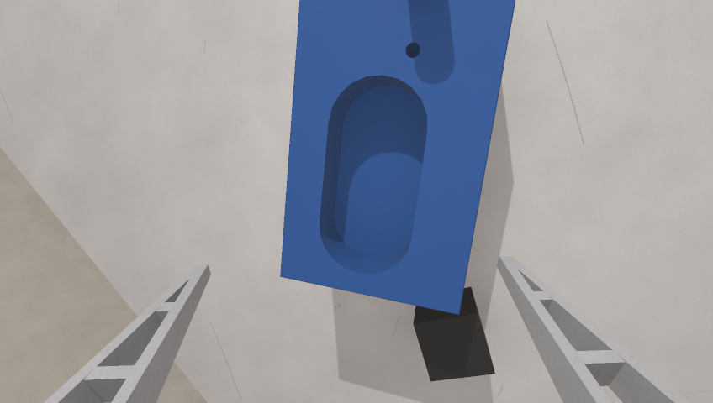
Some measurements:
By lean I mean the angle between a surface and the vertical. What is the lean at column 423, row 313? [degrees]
0
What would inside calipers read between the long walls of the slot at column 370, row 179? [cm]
4
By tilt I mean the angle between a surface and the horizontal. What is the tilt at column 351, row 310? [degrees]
0
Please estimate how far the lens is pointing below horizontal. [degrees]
74
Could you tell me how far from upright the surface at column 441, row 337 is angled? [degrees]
90
